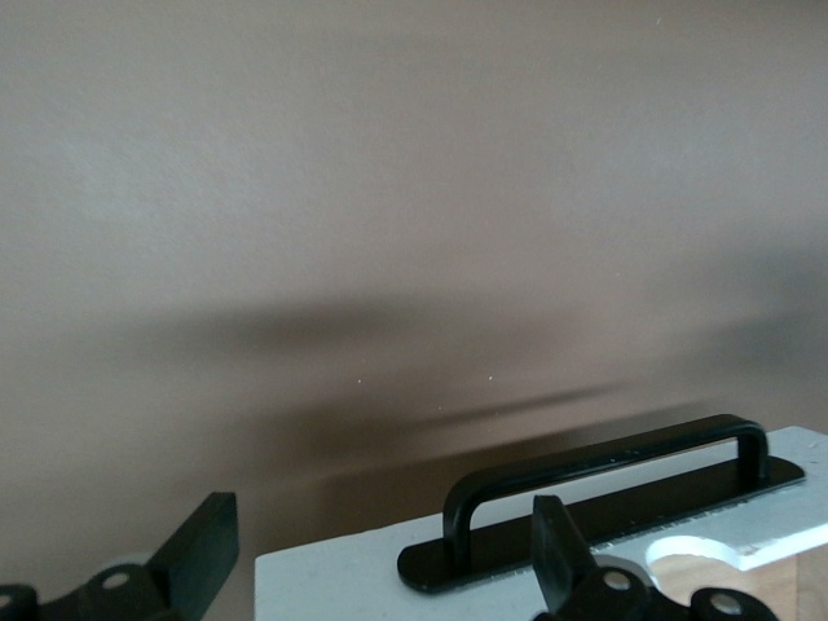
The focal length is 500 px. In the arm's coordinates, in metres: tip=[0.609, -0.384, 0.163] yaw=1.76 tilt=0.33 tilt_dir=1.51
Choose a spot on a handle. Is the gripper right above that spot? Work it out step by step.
Handle: pixel (498, 481)
Going straight down, the gripper lands at: (319, 372)
Gap right in the image ≈ 0.055 m
Gap up in the image ≈ -0.016 m
Image right, in the arm's axes = (cos(yaw), sin(yaw)) = (cos(1.76), sin(1.76)) = (-0.188, 0.982)
Image up, in the arm's axes = (-sin(yaw), cos(yaw)) = (-0.982, -0.188)
Move = gap right × image right + gap up × image up = 0.055 × (-0.188, 0.982) + (-0.016) × (-0.982, -0.188) = (0.005, 0.057) m
Target = tip + move = (0.609, -0.384) + (0.005, 0.057) = (0.614, -0.327) m
Distance to move = √(0.005² + 0.057²) = 0.057 m
Lined up (within 0.02 m)? 0.057 ≥ 0.02, so no
